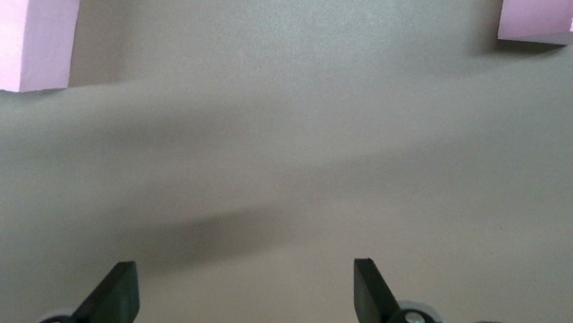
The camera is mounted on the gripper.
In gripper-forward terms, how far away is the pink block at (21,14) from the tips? 35 mm
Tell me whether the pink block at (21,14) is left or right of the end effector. left
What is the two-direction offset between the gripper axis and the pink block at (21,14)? 116 mm left, 115 mm up
